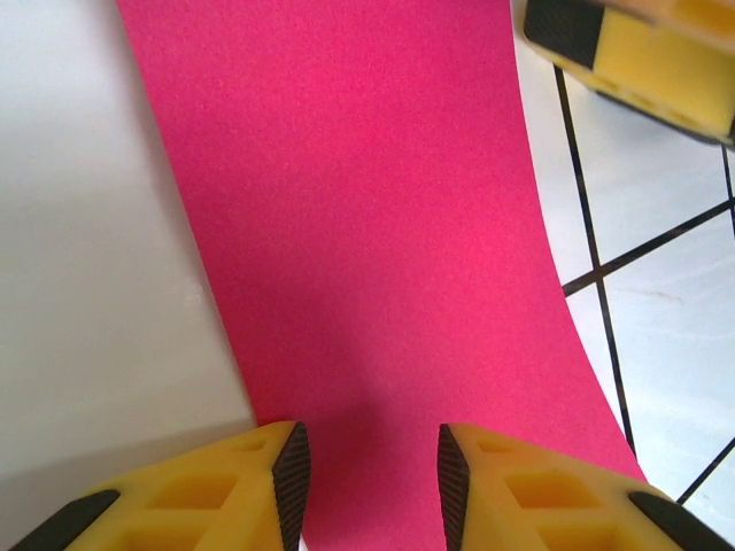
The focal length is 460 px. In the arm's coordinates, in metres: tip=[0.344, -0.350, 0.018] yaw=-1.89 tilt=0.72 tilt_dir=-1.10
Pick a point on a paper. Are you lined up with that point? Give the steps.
Paper: at (346, 137)
Where the gripper would land if lowered vertically: (350, 431)
Offset right in the picture: about -0.003 m
Offset up in the picture: about 0.065 m
Picture right, in the arm's axes = (cos(yaw), sin(yaw)) = (cos(-1.89), sin(-1.89)) = (-0.314, -0.949)
Picture up, in the arm's axes = (-sin(yaw), cos(yaw)) = (0.949, -0.314)
Move = offset right * picture right + offset up * picture up = -0.003 * (-0.314, -0.949) + 0.065 * (0.949, -0.314) = (0.063, -0.018) m
New position = tip + move = (0.344, -0.350) + (0.063, -0.018) = (0.407, -0.368) m
Distance to move = sqrt(0.063^2 + (-0.018)^2) = 0.066 m
Lined up (within 0.02 m)? 0.066 >= 0.02, so no
